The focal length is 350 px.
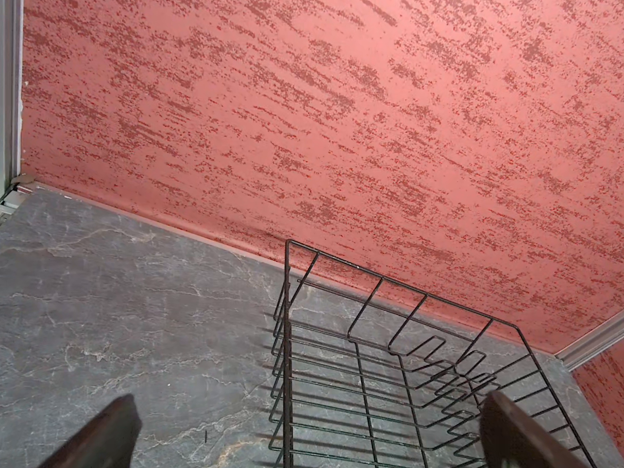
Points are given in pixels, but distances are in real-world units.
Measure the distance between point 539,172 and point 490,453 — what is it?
55.7 cm

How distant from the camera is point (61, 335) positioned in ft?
1.209

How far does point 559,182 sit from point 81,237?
0.707m

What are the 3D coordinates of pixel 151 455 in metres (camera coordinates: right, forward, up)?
(-0.154, 0.341, -0.196)

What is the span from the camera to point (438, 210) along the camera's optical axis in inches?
22.53

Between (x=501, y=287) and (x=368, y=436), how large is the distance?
0.420 meters

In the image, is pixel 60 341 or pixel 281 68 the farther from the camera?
pixel 281 68

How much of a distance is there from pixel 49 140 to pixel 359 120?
1.388ft

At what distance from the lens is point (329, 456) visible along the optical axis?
0.416 metres

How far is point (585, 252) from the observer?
66.3 centimetres

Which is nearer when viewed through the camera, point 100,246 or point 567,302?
point 100,246

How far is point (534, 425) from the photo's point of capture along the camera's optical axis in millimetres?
81

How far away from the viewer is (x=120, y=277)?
1.457 feet

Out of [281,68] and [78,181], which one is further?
[78,181]

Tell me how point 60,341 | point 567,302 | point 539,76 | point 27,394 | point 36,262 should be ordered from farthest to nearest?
point 567,302 > point 539,76 > point 36,262 > point 60,341 > point 27,394

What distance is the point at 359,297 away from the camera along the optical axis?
2.137 ft

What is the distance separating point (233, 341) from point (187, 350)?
61mm

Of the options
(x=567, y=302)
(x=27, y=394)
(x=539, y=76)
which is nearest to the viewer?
(x=27, y=394)

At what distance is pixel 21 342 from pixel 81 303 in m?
0.063

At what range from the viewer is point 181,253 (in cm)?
51.6

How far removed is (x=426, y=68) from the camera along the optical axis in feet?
1.400

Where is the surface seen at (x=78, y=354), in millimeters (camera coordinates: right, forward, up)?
(-243, 365, -116)

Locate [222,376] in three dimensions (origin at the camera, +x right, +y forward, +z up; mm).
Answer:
(-108, 424, -158)
